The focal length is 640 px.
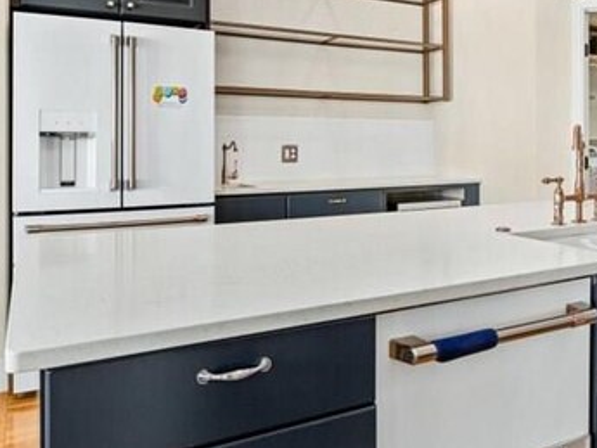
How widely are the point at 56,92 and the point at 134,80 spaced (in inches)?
13.7

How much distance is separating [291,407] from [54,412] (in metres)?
0.36

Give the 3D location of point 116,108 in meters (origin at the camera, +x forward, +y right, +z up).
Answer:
(3.20, -0.86, 0.57)

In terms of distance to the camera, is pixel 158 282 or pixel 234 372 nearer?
pixel 234 372

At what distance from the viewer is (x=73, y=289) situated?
133 centimetres

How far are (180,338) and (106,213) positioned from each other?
2.34 m

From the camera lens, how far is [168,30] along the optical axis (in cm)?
330

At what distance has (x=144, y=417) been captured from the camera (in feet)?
3.40

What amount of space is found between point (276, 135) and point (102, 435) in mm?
3423

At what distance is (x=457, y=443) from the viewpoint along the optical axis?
131 centimetres

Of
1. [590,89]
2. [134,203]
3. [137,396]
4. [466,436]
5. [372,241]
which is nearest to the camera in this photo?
[137,396]

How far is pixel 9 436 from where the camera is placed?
287 cm

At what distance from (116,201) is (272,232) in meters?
1.48

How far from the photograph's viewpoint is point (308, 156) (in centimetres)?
442

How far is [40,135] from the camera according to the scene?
315 cm

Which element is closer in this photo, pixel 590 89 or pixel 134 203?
pixel 134 203

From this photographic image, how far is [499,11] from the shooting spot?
407cm

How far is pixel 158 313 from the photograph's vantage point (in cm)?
112

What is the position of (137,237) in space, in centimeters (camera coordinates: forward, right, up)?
(198, -46, -3)

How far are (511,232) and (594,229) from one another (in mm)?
361

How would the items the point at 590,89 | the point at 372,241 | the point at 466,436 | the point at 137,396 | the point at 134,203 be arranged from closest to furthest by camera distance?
the point at 137,396 → the point at 466,436 → the point at 372,241 → the point at 134,203 → the point at 590,89

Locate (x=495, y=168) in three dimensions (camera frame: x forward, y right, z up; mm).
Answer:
(4228, 1348, 375)

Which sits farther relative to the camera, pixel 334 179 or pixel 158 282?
pixel 334 179
